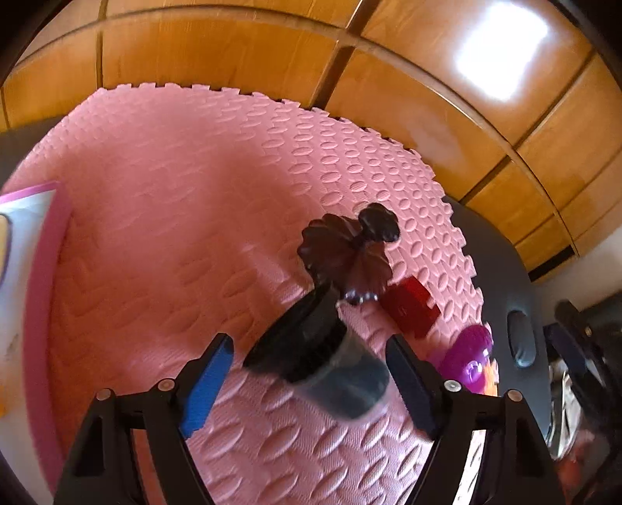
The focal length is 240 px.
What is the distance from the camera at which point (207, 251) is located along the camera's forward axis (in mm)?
146

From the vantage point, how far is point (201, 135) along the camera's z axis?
7.61 inches

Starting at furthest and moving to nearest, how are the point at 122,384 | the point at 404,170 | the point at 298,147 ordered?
the point at 404,170 → the point at 298,147 → the point at 122,384

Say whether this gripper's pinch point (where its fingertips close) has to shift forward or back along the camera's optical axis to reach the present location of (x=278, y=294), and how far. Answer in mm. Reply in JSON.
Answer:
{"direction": "forward", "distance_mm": 21}

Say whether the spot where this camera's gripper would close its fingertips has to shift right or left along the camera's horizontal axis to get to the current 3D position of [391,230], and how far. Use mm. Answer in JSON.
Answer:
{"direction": "right", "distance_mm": 43}

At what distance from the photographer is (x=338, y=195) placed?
0.217 metres

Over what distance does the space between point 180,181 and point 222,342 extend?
0.137m

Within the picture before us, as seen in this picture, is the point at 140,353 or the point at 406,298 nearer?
the point at 140,353

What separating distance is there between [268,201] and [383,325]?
5.17 inches

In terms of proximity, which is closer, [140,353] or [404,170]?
[140,353]

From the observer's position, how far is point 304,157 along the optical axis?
0.228 metres

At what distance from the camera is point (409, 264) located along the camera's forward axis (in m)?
0.212

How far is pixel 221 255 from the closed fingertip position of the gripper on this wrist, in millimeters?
75

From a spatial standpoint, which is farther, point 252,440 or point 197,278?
point 197,278

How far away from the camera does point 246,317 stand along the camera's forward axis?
0.137 m

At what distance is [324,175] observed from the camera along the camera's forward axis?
22.4 cm

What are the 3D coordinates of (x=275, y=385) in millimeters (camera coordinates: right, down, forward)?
(-19, 65, 125)

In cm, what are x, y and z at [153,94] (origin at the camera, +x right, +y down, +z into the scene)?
(-21.2, -24.1, 20.4)

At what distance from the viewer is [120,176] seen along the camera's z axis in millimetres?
142

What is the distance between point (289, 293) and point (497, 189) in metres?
0.561

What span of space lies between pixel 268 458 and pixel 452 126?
0.494 meters

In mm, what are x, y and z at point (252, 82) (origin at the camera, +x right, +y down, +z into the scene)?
(-83, -274, 259)

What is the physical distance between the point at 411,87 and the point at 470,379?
0.381 metres

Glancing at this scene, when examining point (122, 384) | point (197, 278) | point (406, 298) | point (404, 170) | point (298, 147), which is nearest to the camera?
point (122, 384)

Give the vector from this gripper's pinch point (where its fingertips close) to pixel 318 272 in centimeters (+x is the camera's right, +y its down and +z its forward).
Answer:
(0.6, -3.4, 0.3)

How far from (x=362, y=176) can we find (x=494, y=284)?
11.98 inches

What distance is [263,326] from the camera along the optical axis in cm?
13.9
